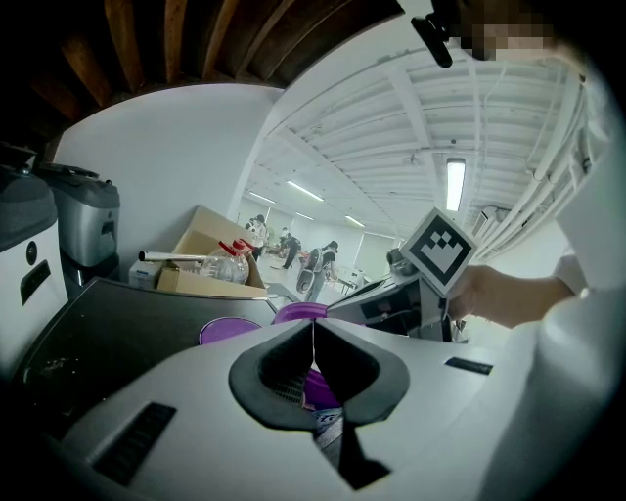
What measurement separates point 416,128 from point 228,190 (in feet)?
5.892

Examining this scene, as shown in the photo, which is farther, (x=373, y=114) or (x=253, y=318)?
(x=373, y=114)

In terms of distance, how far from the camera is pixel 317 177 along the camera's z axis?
3.225 m

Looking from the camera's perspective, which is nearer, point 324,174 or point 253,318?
point 253,318

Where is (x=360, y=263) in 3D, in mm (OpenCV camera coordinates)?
(1764, 585, 5123)

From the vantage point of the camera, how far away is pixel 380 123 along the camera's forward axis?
50.33 inches

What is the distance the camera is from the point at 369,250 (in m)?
5.019

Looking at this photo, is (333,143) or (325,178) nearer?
(333,143)

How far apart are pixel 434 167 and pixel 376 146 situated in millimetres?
804

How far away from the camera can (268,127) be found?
1.539 meters

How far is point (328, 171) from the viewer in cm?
259.6

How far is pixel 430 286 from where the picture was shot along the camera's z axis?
0.379ft

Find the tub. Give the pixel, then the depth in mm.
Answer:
(298, 314), 237 mm

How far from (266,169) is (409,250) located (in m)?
4.095

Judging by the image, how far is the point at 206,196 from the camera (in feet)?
3.429

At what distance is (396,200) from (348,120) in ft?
7.539

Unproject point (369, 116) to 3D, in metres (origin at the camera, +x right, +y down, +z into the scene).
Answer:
(0.632, -1.418, 1.237)

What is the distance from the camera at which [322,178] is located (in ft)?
10.538
